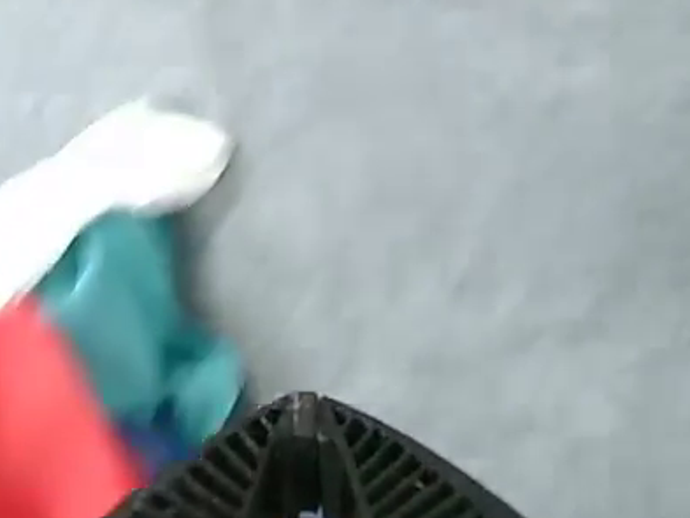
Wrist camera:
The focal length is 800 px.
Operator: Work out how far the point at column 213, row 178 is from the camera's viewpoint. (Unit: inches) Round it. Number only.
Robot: 13
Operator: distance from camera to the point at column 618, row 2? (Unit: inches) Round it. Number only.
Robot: 13
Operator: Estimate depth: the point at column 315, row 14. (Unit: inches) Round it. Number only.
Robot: 13
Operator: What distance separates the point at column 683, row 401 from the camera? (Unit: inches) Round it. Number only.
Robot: 12
